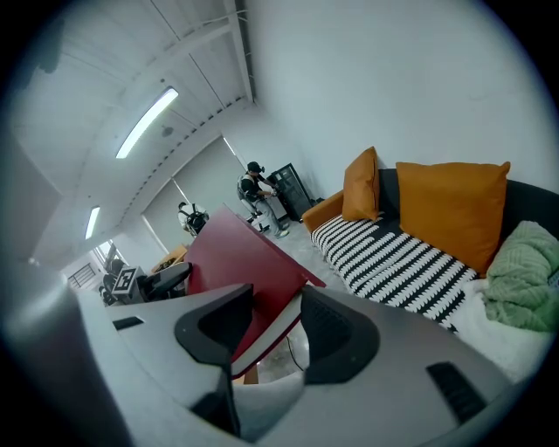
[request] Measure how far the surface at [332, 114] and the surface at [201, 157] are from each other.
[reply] ~2.84 m
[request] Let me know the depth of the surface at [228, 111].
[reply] About 2.20 m from the camera.
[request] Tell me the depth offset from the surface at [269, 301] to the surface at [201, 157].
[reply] Looks like 2.51 m.
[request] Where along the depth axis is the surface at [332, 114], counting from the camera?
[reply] The camera is 0.99 m from the surface at [332, 114].
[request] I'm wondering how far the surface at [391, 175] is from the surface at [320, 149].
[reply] I get 1.17 m.
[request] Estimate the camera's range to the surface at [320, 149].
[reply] The surface at [320, 149] sits about 1.61 m away.
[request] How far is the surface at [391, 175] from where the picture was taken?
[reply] 0.66 m, roughly.
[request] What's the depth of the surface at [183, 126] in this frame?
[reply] Approximately 1.84 m.
